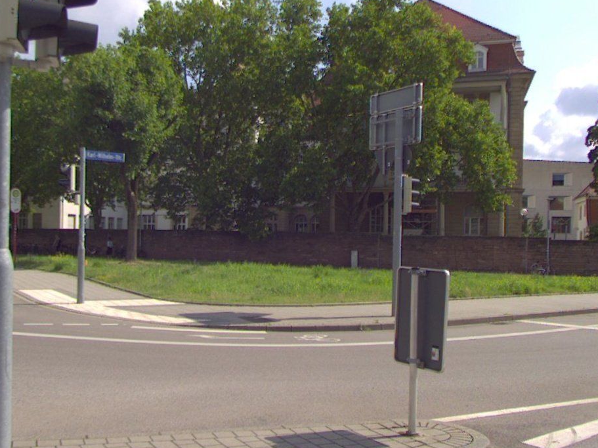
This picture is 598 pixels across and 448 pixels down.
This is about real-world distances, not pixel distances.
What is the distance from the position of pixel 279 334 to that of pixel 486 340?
3.71 metres

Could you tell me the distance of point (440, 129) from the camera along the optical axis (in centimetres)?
4337

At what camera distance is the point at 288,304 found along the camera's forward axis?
52.2 feet

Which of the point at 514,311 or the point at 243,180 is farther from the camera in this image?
the point at 243,180

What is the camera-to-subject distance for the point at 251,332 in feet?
39.8

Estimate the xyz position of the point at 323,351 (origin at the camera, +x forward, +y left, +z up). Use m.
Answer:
(9.90, -0.35, -1.87)

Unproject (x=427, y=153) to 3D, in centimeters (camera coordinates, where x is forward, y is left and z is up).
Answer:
(3944, -750, 402)

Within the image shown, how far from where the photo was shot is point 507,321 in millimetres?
15708

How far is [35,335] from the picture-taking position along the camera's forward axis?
9887mm

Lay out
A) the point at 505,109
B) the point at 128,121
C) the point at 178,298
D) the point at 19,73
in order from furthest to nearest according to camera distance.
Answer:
the point at 505,109 > the point at 128,121 > the point at 178,298 > the point at 19,73

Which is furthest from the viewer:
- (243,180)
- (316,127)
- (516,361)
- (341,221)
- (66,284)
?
(341,221)

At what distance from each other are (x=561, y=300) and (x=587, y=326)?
230 inches

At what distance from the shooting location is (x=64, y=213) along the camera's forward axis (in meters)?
73.5

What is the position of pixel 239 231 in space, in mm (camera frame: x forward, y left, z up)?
(47278, 4422, -543)

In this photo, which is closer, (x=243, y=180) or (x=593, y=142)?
(x=243, y=180)

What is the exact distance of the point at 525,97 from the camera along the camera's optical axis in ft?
180

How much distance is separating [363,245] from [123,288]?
92.5 ft

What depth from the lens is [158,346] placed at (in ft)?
31.6

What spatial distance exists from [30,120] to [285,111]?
19.7 meters

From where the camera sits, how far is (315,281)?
70.2ft

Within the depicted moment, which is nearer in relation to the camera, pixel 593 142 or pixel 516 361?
pixel 516 361

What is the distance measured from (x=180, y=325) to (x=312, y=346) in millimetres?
3147

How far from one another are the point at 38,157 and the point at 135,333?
1724 inches
